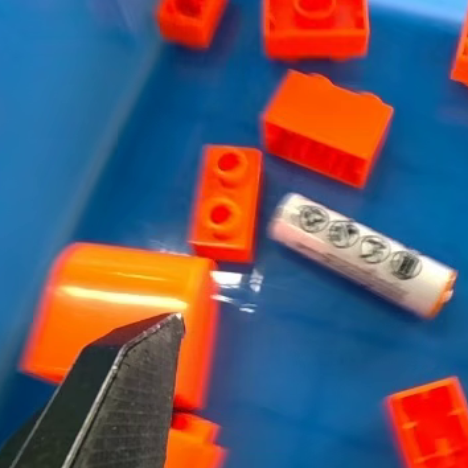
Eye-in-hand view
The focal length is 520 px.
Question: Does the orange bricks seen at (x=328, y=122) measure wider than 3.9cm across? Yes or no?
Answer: No.

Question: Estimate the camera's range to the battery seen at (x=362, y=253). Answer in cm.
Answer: I'd say 14.5cm.

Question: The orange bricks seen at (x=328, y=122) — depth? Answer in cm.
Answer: 15.6cm.

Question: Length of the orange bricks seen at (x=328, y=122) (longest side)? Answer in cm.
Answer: 3.7cm end to end.

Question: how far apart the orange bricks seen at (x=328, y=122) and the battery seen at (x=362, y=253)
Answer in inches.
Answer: That's roughly 1.7in.

